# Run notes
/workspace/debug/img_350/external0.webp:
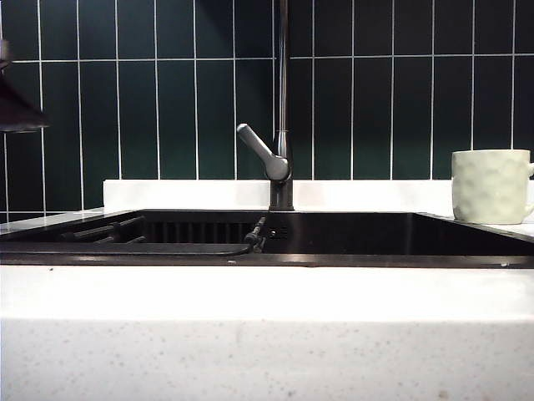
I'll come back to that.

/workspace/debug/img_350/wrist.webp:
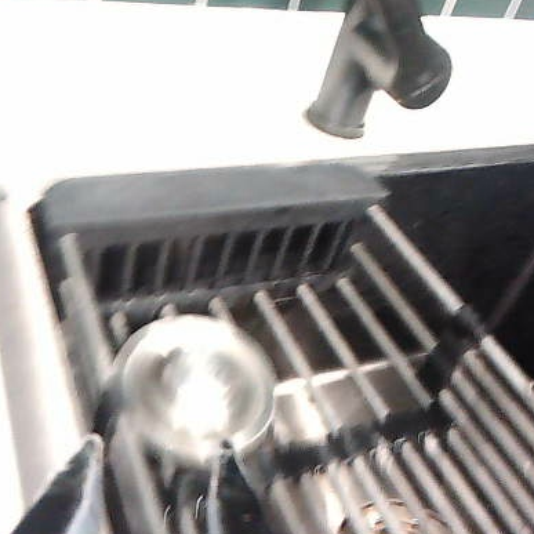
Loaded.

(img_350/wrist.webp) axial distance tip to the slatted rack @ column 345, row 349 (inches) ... 9
